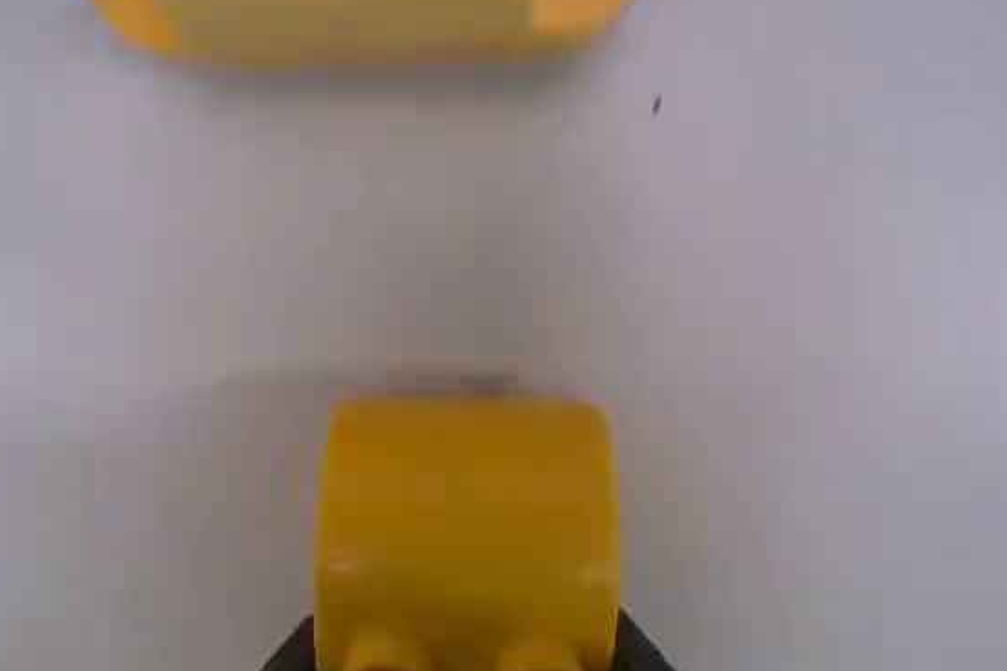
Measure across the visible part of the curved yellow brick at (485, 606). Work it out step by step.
Actual size ~ 3.2 cm
Edges: (314, 606), (619, 606)
Size in pixels = 619 - 314 = 305 px
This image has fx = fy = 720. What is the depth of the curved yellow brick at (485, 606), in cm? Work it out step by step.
Distance = focal length * actual size / size in pixels = 720 * 3.2 / 305 = 7.6 cm
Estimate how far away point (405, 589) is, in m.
0.07
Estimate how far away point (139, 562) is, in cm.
10.4
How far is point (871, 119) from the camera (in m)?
0.09
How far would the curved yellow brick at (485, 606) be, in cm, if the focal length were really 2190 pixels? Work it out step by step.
Distance = focal length * actual size / size in pixels = 2190 * 3.2 / 305 = 23.0 cm
